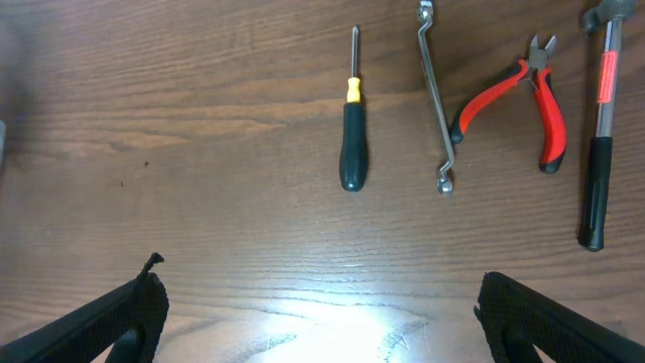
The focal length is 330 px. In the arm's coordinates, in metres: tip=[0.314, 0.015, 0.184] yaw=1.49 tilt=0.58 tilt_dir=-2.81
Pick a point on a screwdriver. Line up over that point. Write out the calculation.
Screwdriver: pixel (355, 141)
Spot straight below the gripper: (376, 241)
Error right in the picture ≈ -0.016 m
Error up in the picture ≈ 0.084 m
Picture right, in the arm's axes = (cos(yaw), sin(yaw)) = (cos(1.49), sin(1.49)) = (0.081, 0.997)
Picture up, in the arm's axes = (-sin(yaw), cos(yaw)) = (-0.997, 0.081)
Move = error right × picture right + error up × picture up = -0.016 × (0.081, 0.997) + 0.084 × (-0.997, 0.081) = (-0.085, -0.009) m
New position = tip + move = (0.314, 0.015) + (-0.085, -0.009) = (0.229, 0.006) m
Length of the move = √((-0.085)² + (-0.009)²) = 0.085 m
Already lined up (within 0.02 m)? 0.085 ≥ 0.02, so no
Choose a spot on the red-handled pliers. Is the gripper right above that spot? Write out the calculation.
Red-handled pliers: pixel (525, 70)
Spot straight below the gripper: (376, 241)
Error right in the picture ≈ 0.116 m
Error up in the picture ≈ 0.136 m
Picture right, in the arm's axes = (cos(yaw), sin(yaw)) = (cos(1.49), sin(1.49)) = (0.081, 0.997)
Picture up, in the arm's axes = (-sin(yaw), cos(yaw)) = (-0.997, 0.081)
Move = error right × picture right + error up × picture up = 0.116 × (0.081, 0.997) + 0.136 × (-0.997, 0.081) = (-0.126, 0.127) m
New position = tip + move = (0.314, 0.015) + (-0.126, 0.127) = (0.188, 0.142) m
Length of the move = √((-0.126)² + 0.127²) = 0.179 m
Lined up (within 0.02 m)? 0.179 ≥ 0.02, so no
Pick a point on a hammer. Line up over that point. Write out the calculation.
Hammer: pixel (615, 16)
Spot straight below the gripper: (376, 241)
Error right in the picture ≈ 0.165 m
Error up in the picture ≈ 0.159 m
Picture right, in the arm's axes = (cos(yaw), sin(yaw)) = (cos(1.49), sin(1.49)) = (0.081, 0.997)
Picture up, in the arm's axes = (-sin(yaw), cos(yaw)) = (-0.997, 0.081)
Move = error right × picture right + error up × picture up = 0.165 × (0.081, 0.997) + 0.159 × (-0.997, 0.081) = (-0.145, 0.177) m
New position = tip + move = (0.314, 0.015) + (-0.145, 0.177) = (0.169, 0.192) m
Length of the move = √((-0.145)² + 0.177²) = 0.229 m
Already lined up (within 0.02 m)? 0.229 ≥ 0.02, so no
